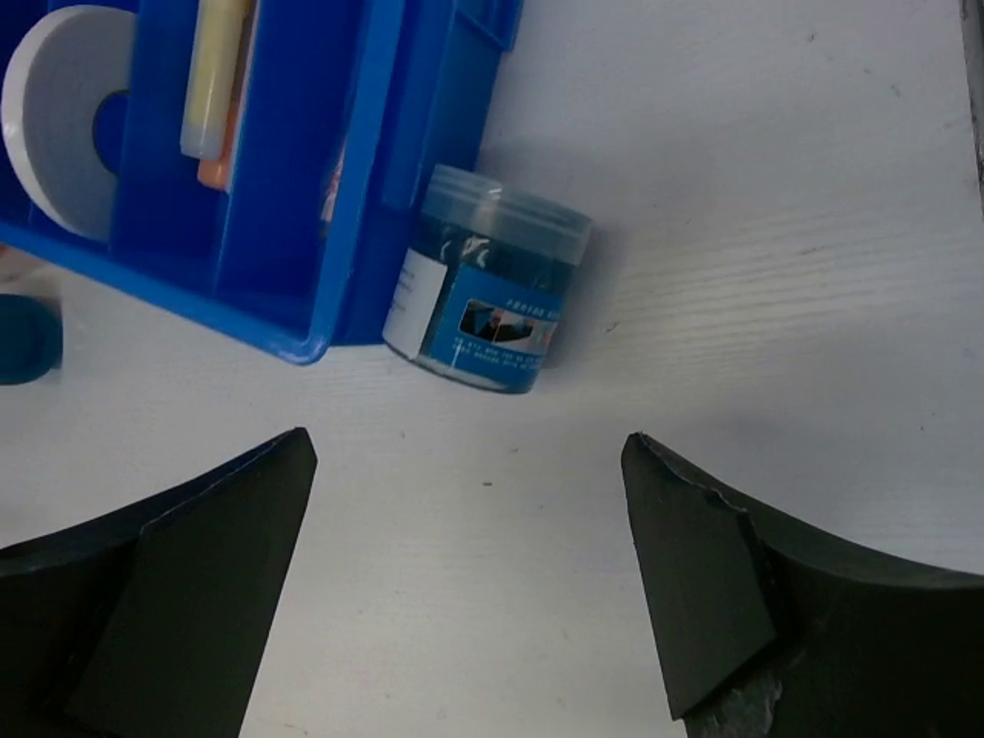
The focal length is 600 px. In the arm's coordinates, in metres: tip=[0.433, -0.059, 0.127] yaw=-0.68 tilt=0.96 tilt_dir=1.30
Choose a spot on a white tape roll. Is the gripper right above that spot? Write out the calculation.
White tape roll: at (62, 116)
Spot straight below the gripper: (611, 411)
Offset right in the picture ≈ -0.223 m
Offset up in the picture ≈ 0.127 m
Picture right, in the arm's axes = (cos(yaw), sin(yaw)) = (cos(-0.68), sin(-0.68)) = (0.778, -0.629)
Picture up, in the arm's axes = (-sin(yaw), cos(yaw)) = (0.629, 0.778)
Move = offset right · picture right + offset up · picture up = -0.223 · (0.778, -0.629) + 0.127 · (0.629, 0.778) = (-0.094, 0.239) m
New position = tip + move = (0.433, -0.059) + (-0.094, 0.239) = (0.339, 0.180) m
Distance to move = √((-0.094)² + 0.239²) = 0.257 m
Lined up (within 0.02 m)? 0.257 ≥ 0.02, so no
